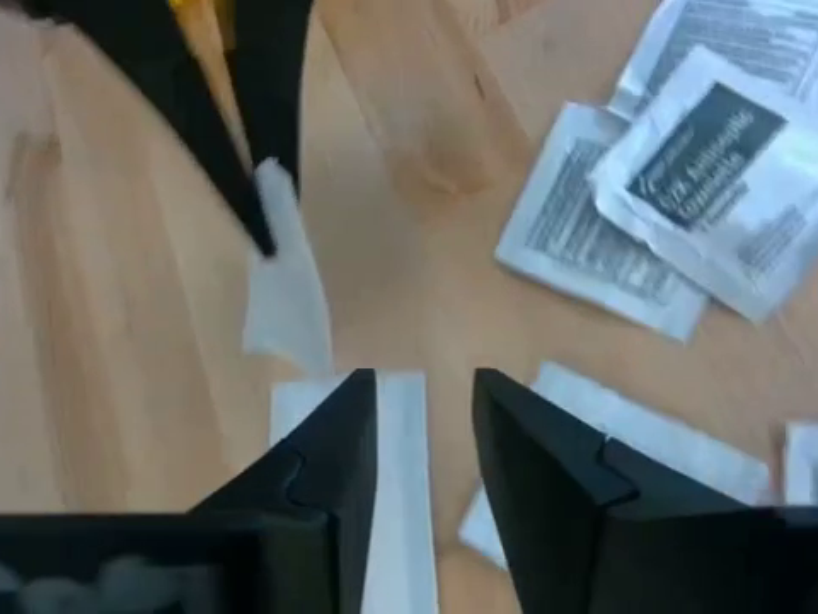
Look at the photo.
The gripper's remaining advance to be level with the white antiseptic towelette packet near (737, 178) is 4.6 centimetres.
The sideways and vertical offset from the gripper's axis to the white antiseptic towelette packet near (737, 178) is 7.8 centimetres right and 3.7 centimetres up.
